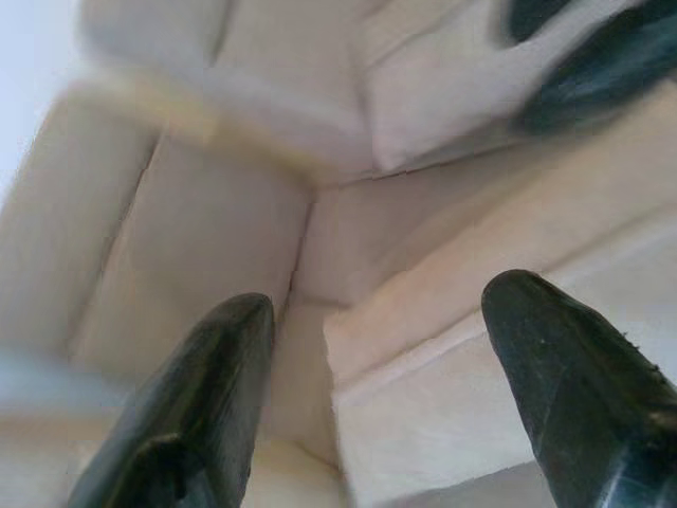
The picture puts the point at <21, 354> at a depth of 872 millimeters.
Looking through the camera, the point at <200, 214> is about 929 millimeters away.
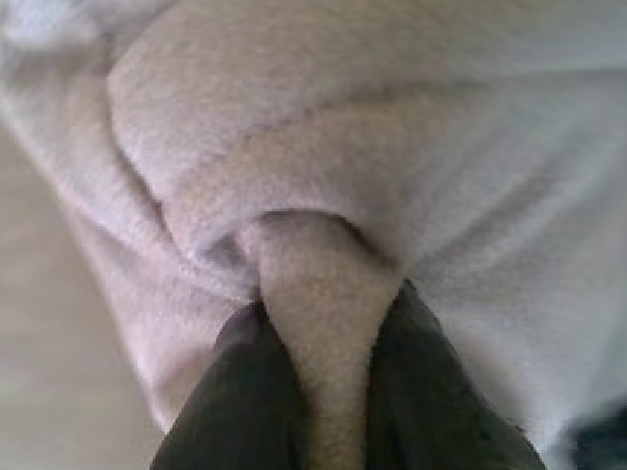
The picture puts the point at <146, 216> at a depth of 88 millimeters.
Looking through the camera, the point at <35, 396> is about 266 millimeters away.
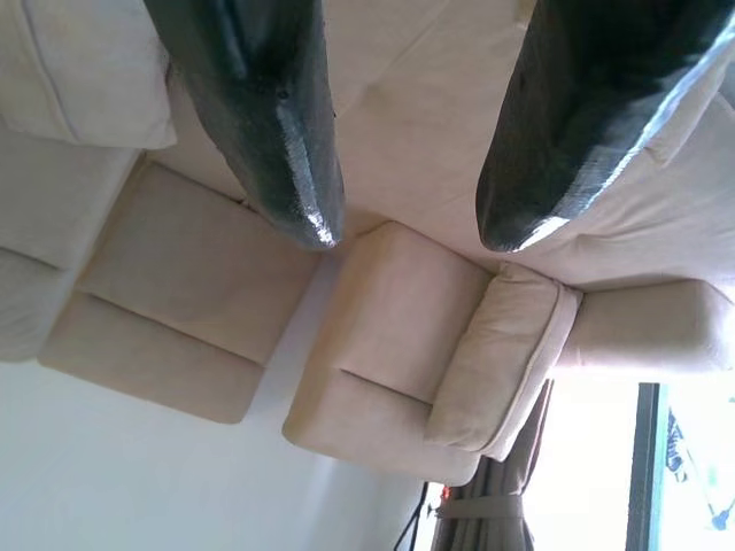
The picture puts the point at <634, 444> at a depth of 1363 millimeters.
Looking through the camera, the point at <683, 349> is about 1009 millimeters away.
